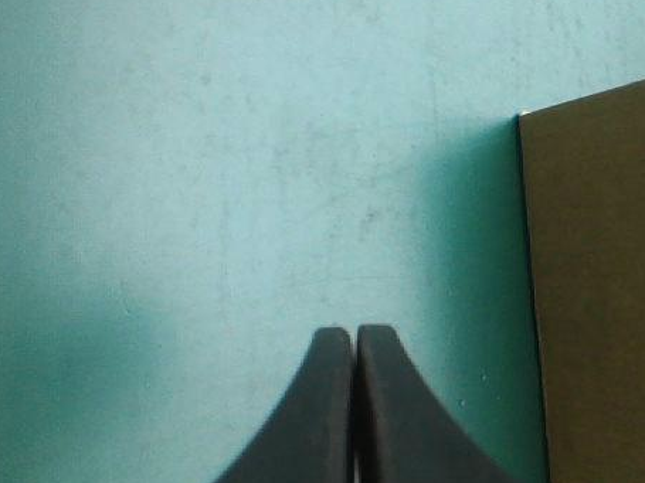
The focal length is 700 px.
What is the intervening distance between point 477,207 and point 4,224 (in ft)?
0.573

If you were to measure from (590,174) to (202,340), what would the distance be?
0.512 feet

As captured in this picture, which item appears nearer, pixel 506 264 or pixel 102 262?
pixel 102 262

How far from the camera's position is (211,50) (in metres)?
0.247

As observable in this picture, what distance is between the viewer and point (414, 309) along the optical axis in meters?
0.273

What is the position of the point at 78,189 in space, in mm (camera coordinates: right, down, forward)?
(-78, -17, 227)

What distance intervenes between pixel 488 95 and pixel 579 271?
0.082m

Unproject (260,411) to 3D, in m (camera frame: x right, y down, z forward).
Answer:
(-0.021, 0.058, 0.246)

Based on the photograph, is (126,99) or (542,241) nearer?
(126,99)

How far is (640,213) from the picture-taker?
24.6 centimetres

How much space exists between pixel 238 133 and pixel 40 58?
0.222 feet

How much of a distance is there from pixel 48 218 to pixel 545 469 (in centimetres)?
21.4

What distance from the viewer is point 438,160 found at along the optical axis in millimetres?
282

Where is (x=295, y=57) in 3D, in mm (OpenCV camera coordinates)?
(-10, -69, 260)

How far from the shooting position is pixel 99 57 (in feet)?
0.761

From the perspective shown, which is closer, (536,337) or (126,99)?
(126,99)

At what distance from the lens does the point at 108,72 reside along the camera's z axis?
233 mm

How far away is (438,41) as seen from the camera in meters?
0.286

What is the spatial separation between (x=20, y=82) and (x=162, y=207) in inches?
2.28

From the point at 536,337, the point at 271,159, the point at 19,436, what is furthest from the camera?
the point at 536,337

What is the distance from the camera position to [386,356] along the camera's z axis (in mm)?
104

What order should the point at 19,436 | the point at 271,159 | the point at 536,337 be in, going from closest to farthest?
the point at 19,436
the point at 271,159
the point at 536,337

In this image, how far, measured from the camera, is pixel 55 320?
0.222 meters
